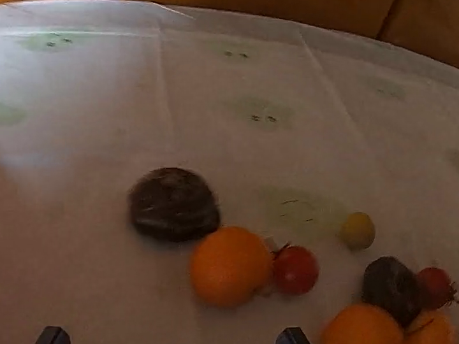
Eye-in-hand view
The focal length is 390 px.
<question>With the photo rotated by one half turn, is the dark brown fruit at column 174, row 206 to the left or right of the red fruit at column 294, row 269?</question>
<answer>right</answer>
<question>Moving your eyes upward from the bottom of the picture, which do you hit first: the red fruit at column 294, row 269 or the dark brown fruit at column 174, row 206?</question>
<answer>the red fruit</answer>
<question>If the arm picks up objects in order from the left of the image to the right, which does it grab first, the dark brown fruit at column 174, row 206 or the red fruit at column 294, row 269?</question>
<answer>the dark brown fruit</answer>
